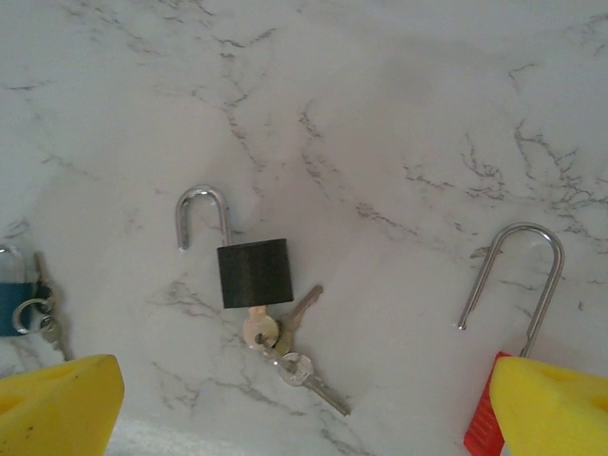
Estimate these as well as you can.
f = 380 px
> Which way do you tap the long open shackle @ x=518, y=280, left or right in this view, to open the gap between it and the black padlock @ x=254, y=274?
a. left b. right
b
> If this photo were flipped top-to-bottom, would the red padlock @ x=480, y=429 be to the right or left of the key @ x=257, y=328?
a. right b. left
a
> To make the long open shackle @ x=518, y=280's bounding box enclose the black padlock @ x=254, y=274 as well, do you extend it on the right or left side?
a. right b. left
b
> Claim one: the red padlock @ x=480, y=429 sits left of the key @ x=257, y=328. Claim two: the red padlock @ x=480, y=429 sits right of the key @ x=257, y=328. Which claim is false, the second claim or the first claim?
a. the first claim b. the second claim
a
